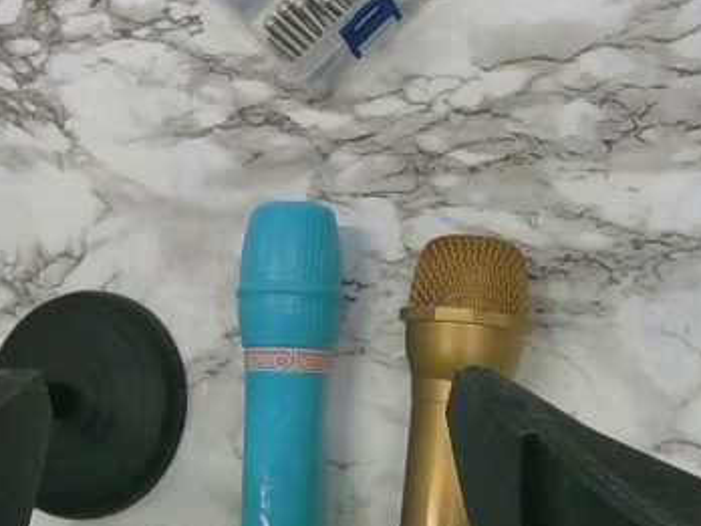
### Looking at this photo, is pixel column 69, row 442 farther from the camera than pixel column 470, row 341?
yep

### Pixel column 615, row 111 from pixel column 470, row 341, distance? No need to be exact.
Straight line: 12 cm.

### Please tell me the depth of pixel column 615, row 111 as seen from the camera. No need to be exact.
Approximately 33 cm.

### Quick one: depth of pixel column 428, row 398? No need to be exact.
Maybe 30 cm.

